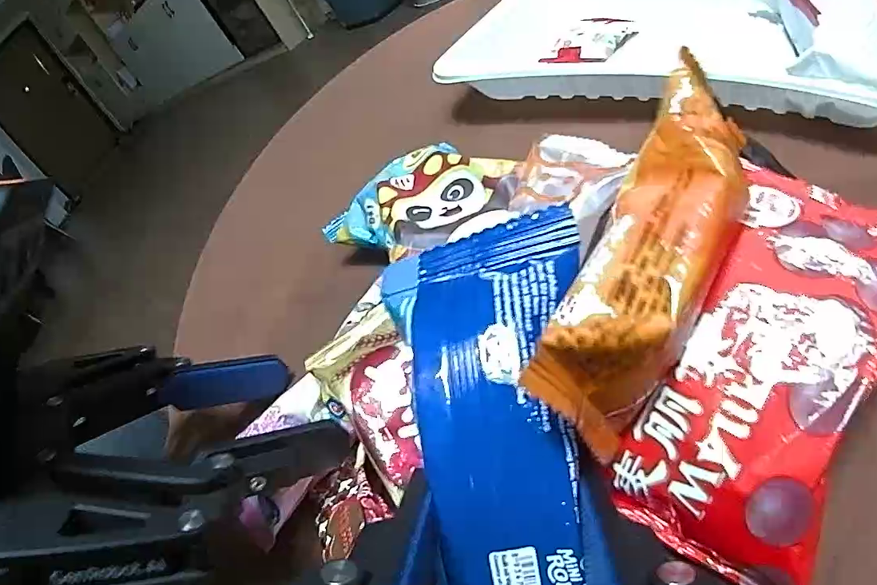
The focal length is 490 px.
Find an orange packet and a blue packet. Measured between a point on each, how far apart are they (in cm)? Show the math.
Orange packet: at (625, 317), depth ≈ 9.5 cm
Blue packet: at (501, 458), depth ≈ 10.5 cm
Difference across the image ≈ 3.8 cm
Depth difference = 10.5 - 9.5 = 1.0 cm
Distance = √(difference across the image² + depth difference²) = √(3.8² + 1.0²) = 3.9 cm
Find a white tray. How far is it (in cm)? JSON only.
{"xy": [700, 7], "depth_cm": 25.9}
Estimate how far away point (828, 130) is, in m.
0.172
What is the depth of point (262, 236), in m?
0.263
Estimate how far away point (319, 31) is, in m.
2.243
